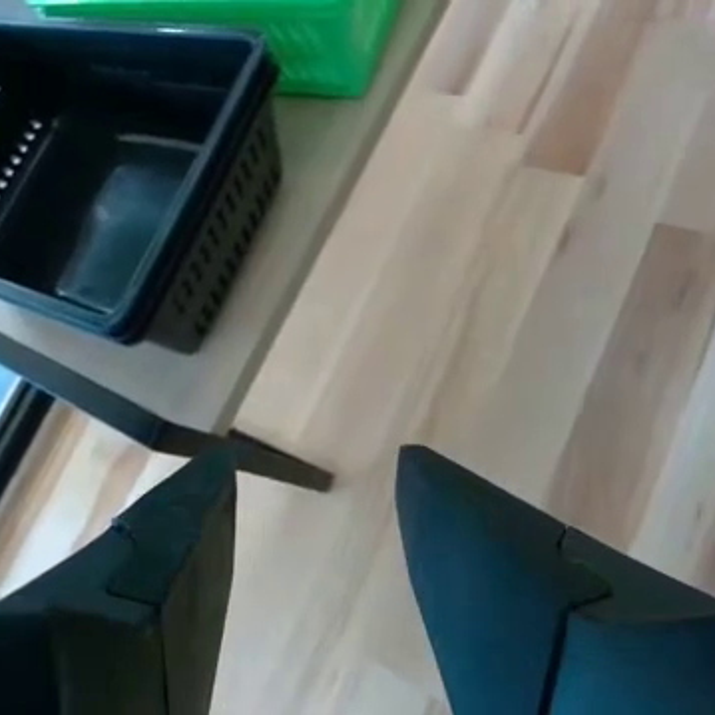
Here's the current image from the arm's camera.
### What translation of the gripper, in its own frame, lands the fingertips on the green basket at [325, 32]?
Right: 0.010 m / up: 0.089 m / forward: 0.164 m.

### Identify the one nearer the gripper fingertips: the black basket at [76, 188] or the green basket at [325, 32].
The green basket.

